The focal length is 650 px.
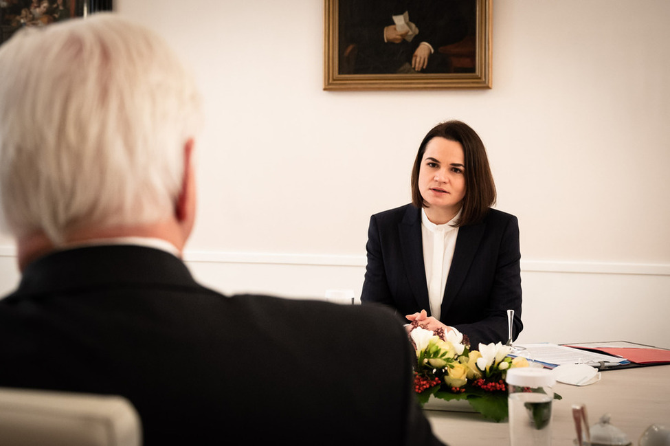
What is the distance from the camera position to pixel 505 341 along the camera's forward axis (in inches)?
97.3

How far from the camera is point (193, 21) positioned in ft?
14.6

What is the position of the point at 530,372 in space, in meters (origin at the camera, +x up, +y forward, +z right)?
(-0.30, 1.28, 0.39)

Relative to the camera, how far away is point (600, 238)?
401 cm

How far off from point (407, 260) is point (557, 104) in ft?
6.02

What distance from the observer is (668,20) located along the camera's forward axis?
3.92m

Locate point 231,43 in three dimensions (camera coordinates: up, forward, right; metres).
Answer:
(1.22, 4.40, -0.70)

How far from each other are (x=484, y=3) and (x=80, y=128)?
3.69 m

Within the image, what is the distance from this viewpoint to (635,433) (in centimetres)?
144

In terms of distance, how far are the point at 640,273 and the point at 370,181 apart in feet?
5.73

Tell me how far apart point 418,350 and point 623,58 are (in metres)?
3.08

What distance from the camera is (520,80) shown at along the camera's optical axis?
4082 millimetres

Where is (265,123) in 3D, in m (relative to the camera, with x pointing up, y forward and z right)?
(0.67, 4.36, -0.47)

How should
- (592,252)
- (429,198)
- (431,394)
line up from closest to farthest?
(431,394) → (429,198) → (592,252)

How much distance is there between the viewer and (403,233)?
2955 mm

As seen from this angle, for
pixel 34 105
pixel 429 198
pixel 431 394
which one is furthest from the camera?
pixel 429 198

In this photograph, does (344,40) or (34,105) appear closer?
(34,105)

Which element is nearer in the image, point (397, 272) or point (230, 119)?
point (397, 272)

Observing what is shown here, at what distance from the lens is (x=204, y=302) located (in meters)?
0.76

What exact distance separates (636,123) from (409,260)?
6.67 ft

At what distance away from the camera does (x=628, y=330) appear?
396cm

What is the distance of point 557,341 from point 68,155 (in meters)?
3.77

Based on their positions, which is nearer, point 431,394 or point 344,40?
point 431,394
